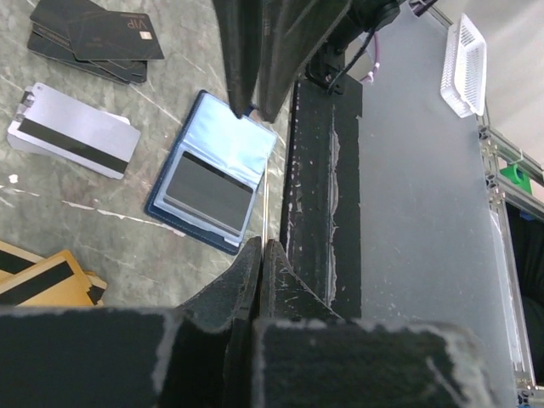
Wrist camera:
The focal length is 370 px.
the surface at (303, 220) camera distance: 447 millimeters
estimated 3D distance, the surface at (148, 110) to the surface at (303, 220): 213 millimeters
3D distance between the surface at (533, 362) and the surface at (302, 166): 728 millimeters
